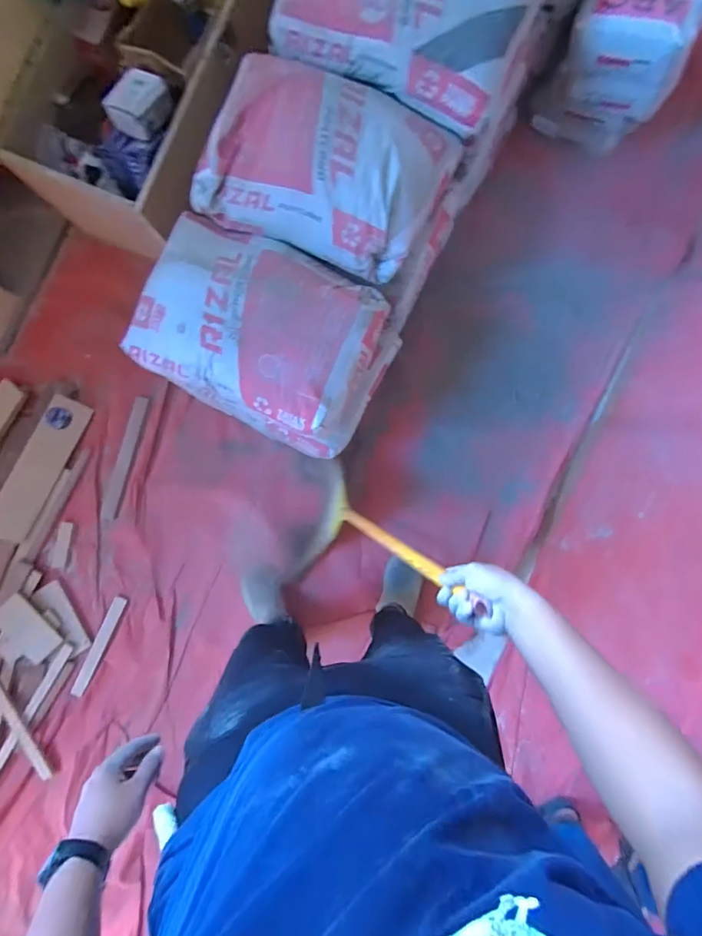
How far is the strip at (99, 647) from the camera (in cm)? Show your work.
Opposite edges: (123, 596), (75, 697)
True size: about 35.8 cm
Size in pixels = sqrt((123 - 75)^2 + (697 - 596)^2) = 112 px
Focal length: about 450 px
Depth = focal length * true size / size in pixels = 450 * 35.8 / 112 = 143.8 cm
